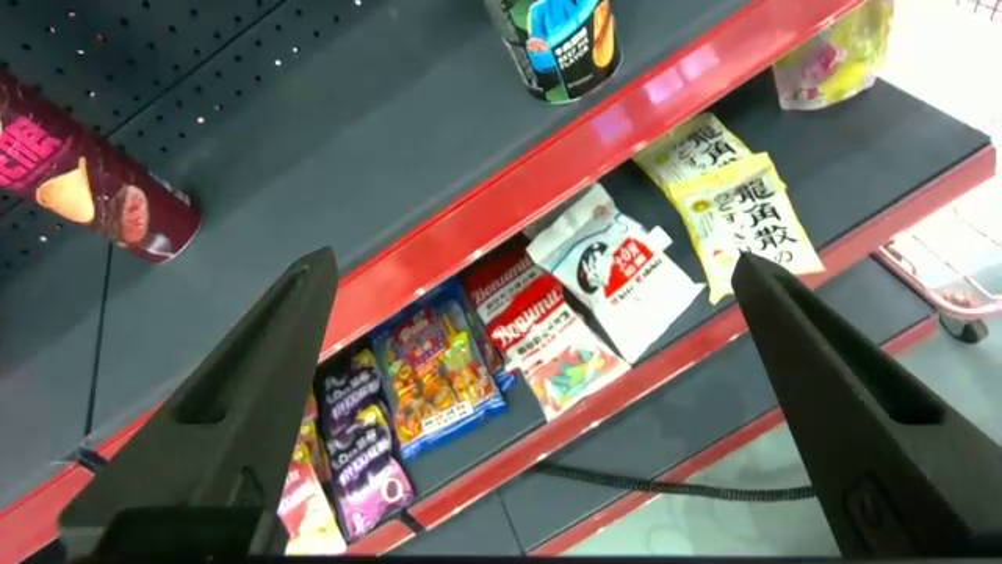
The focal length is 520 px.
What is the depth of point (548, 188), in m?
0.331
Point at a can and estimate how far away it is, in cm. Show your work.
Pixel: (558, 32)
Opposite edges: (509, 51), (619, 51)
Apparent size = 619 - 509 = 110 px
True size ≈ 6.5 cm
Depth = focal length · true size / apparent size = 520 · 6.5 / 110 = 30.7 cm
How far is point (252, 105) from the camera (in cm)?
51.9
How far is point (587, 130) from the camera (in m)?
0.316
